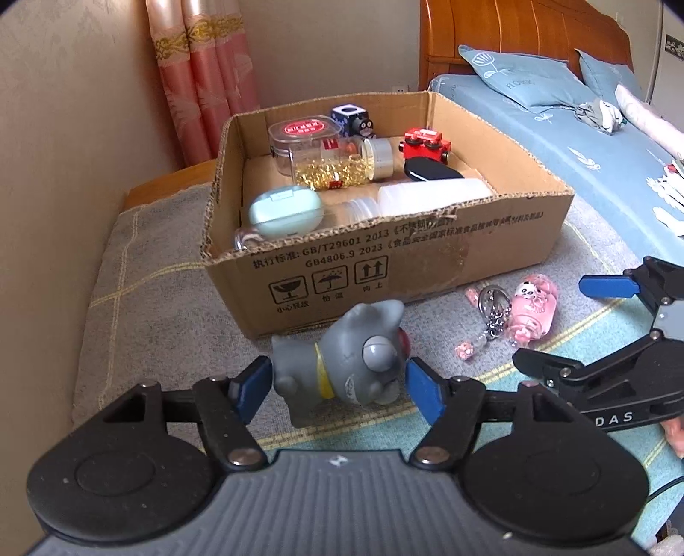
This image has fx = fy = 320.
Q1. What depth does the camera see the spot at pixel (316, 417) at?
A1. About 17.5 centimetres.

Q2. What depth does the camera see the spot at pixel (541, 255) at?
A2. About 22.1 centimetres.

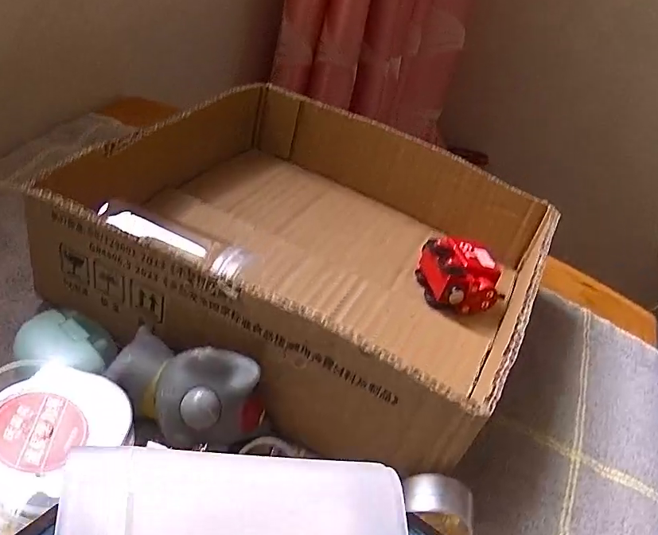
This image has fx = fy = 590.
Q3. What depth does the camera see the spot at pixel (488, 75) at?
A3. About 132.9 centimetres.

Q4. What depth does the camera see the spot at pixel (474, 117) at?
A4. About 139.4 centimetres.

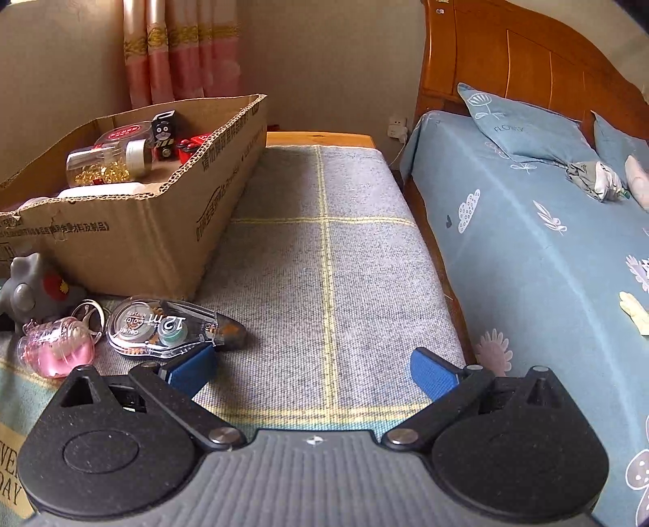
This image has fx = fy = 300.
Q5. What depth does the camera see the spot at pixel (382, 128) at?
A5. About 123.6 centimetres.

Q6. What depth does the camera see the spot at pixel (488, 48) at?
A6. About 78.3 centimetres.

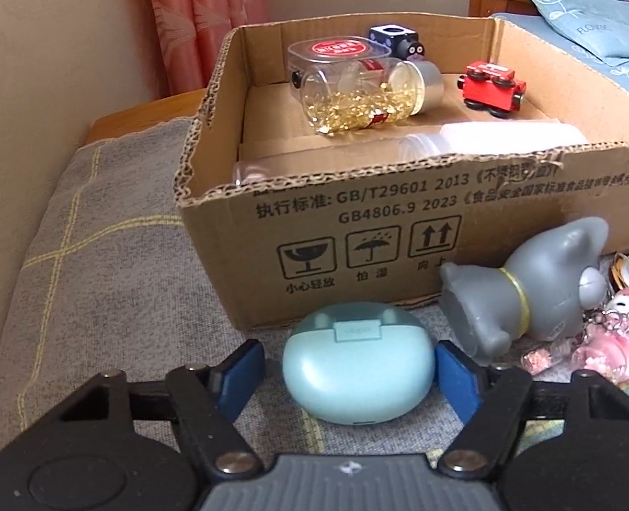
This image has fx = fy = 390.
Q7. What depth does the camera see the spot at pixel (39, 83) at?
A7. About 25.5 centimetres.

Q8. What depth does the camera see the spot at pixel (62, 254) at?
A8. About 21.7 centimetres.

